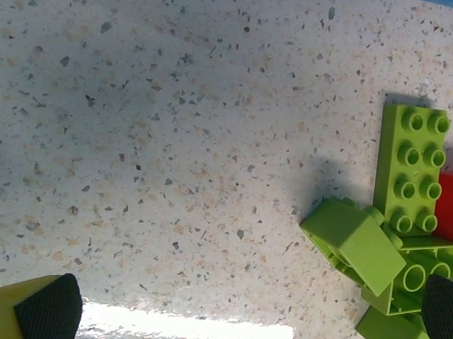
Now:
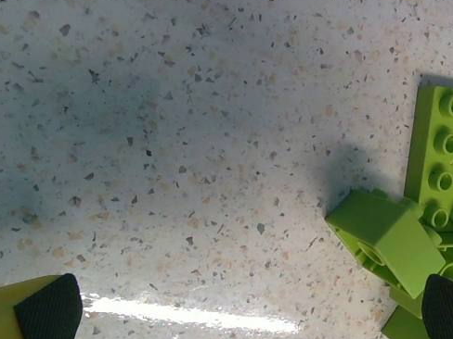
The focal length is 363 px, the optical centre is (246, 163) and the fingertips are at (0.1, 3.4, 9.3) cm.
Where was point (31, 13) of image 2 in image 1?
[35, 48]
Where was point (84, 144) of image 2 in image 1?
[82, 160]
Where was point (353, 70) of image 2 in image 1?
[323, 91]
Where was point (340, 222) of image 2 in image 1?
[313, 228]
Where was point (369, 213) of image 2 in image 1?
[338, 220]
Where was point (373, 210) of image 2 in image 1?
[342, 217]
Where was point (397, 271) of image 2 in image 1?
[362, 273]
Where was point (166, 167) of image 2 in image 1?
[154, 179]
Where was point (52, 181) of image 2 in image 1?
[53, 192]
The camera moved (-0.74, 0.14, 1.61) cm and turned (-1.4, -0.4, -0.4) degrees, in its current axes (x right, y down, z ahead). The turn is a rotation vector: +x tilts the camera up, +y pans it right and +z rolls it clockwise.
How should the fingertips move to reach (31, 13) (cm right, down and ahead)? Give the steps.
Same point in image 1: (35, 48)
Lens distortion: small
Corrected for the turn = (35, 48) rotated by (1.4, 0.4, 0.4) degrees = (38, 37)
Parallax in y = 37 - 13 = 24 px
Pixels from centre = 37 - 163 = -126 px
Depth = (focal length × move down - pixels from centre × move ahead) / parallax = (363 × 0.14 - (-126) × 1.61) / 24 = (50.82 - (-202.86)) / 24 = 253.68 / 24 = 10.6 cm
Right of the camera ≈ -6.4 cm
Down from the camera ≈ -4.5 cm
Offset = (right, down, depth) - fingertips = (-6.4, -4.5, 10.6) - (0.1, 3.4, 9.3) = (-6.5, -7.9, 1.3) cm
If I closed now, would that point be between the fingertips? no
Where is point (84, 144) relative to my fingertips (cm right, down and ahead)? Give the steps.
Same point in image 1: (82, 160)
Lens distortion: small
Corrected for the turn = (82, 160) rotated by (1.4, 0.4, 0.4) degrees = (85, 150)
Parallax in y = 150 - 144 = 6 px, too small to triangulate
Estimated depth ≈ 11.5 cm
Right of the camera = (x - centre x) × depth / focal length = (84 - 246) × 11.5 / 363 = -5.1 cm
Down from the camera = (y - centre y) × depth / focal length = (144 - 163) × 11.5 / 363 = -0.6 cm
Offset = (right, down, depth) - fingertips = (-5.1, -0.6, 11.5) - (0.1, 3.4, 9.3) = (-5.2, -4.0, 2.2) cm
If I closed now, would that point be between the fingertips? no
